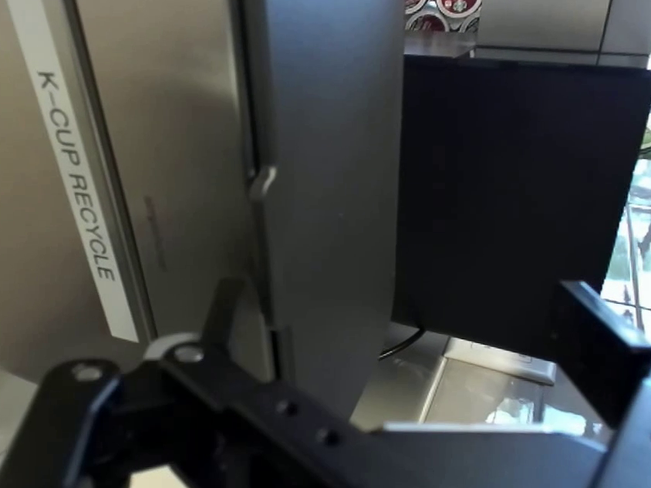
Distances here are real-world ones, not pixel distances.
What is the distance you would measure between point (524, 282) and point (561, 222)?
6.1 centimetres

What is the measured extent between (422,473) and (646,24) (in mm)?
445

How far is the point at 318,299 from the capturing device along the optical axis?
0.19 meters

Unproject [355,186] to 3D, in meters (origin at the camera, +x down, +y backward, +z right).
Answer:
(-0.020, -0.198, 0.010)

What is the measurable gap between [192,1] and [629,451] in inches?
4.50

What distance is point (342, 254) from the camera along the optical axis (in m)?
0.20

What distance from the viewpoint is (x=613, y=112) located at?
0.38 metres

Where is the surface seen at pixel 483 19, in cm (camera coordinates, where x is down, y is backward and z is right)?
(-17.8, -45.6, 12.4)

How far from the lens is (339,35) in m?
0.16

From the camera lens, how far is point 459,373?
2.153 ft

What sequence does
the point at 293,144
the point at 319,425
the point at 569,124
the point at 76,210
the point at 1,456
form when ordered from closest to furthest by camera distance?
the point at 319,425 → the point at 293,144 → the point at 76,210 → the point at 1,456 → the point at 569,124

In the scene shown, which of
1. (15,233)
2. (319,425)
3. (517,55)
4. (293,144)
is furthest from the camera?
(517,55)

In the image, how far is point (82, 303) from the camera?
0.635 ft

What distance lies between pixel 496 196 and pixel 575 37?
132 mm

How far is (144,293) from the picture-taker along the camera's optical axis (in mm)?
179

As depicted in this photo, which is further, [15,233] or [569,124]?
[569,124]

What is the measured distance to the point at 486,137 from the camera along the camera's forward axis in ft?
1.40

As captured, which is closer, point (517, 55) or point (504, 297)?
point (517, 55)

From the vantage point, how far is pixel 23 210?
18.0 cm

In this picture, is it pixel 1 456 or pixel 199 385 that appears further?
pixel 1 456

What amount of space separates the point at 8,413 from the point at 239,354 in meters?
0.25

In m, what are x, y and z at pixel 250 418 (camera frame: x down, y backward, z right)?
(0.027, -0.088, -0.012)

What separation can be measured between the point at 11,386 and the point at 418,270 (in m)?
0.33
